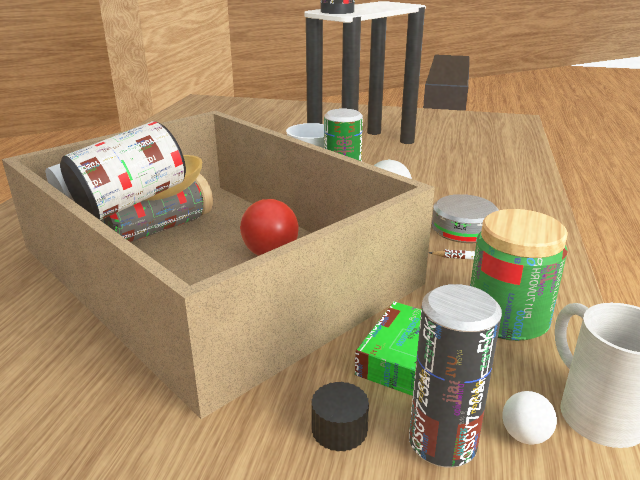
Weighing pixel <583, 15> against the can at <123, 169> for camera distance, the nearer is the can at <123, 169>.
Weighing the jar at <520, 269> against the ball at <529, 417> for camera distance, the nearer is the ball.
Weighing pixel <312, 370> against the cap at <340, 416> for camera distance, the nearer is the cap at <340, 416>.
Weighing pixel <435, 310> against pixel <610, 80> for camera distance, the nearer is pixel <435, 310>.
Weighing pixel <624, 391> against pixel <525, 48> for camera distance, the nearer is pixel <624, 391>.
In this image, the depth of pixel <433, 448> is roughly 0.425 metres.
